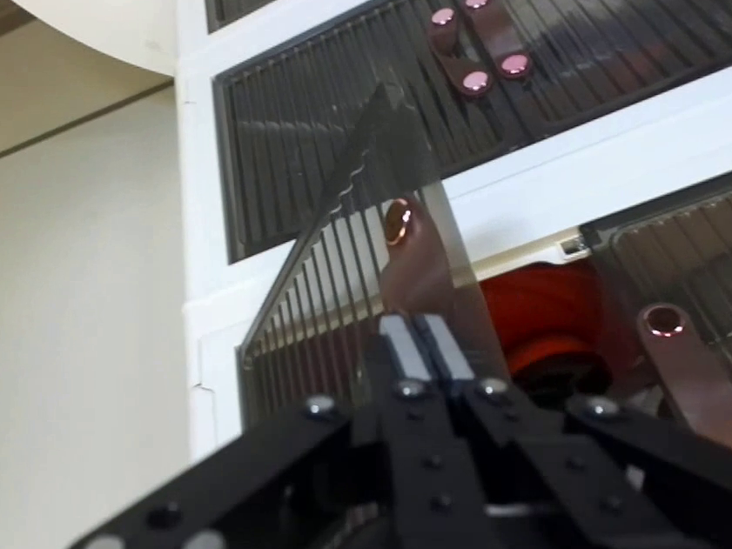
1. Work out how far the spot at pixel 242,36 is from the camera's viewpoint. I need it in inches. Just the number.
21.7
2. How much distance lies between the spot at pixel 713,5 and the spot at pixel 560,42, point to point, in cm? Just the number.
8.2
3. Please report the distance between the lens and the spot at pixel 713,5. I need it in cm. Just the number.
39.9
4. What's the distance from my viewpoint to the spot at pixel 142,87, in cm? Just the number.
110.2
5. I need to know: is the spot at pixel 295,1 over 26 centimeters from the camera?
yes
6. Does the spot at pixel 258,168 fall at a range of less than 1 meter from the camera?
yes
